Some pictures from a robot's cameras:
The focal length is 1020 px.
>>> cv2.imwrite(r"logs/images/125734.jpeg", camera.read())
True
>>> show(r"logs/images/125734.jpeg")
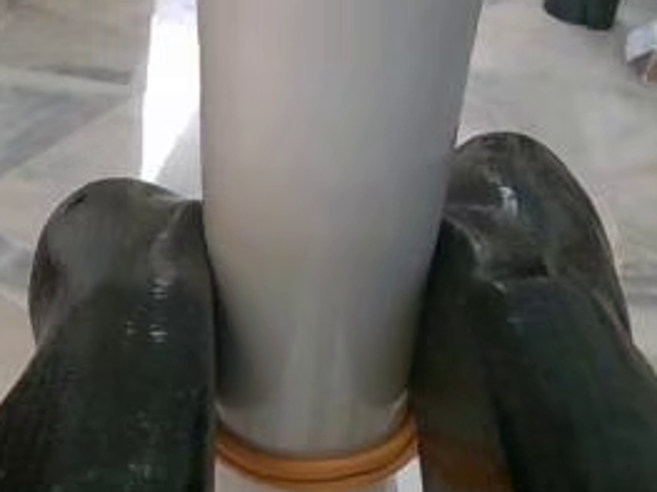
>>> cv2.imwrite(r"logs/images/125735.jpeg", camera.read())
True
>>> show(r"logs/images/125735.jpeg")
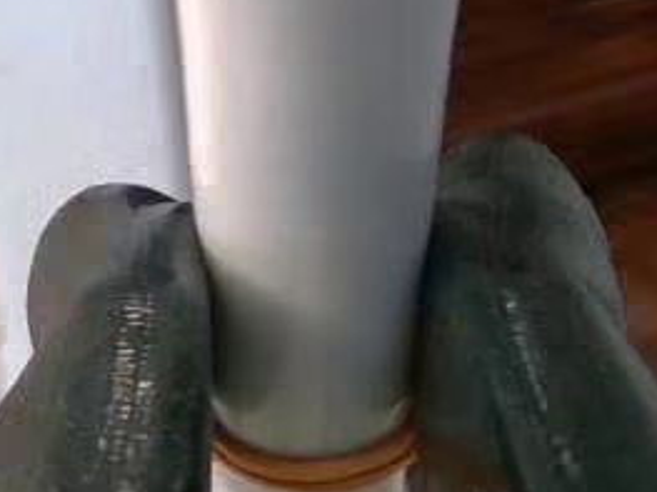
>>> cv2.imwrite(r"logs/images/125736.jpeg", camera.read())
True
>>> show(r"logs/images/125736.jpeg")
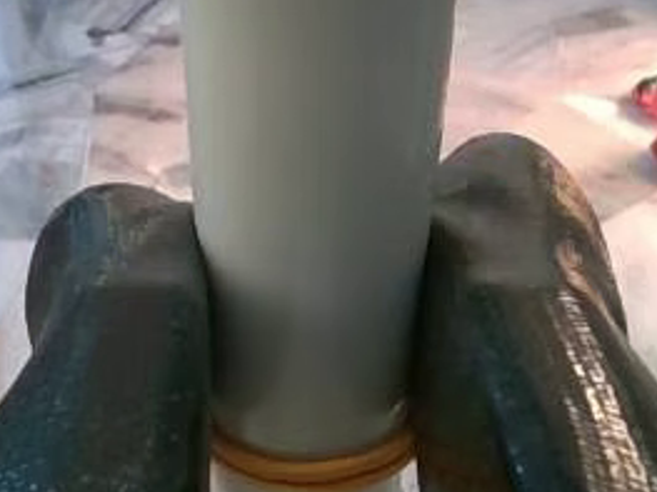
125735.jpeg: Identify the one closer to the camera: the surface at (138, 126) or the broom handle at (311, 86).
broom handle at (311, 86)
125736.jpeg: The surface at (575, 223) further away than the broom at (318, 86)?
yes
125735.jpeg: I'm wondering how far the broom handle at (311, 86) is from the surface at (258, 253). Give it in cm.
1.6
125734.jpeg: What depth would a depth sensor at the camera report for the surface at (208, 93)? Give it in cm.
7.9
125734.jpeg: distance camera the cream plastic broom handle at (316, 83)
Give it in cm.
7.2
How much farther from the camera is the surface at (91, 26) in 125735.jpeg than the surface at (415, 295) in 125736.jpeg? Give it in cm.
48.9
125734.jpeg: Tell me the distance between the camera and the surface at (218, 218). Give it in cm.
8.4
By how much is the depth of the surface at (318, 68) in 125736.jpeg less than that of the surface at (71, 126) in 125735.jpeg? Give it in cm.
53.6
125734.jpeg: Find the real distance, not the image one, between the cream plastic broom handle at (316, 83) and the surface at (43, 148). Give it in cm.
127.6
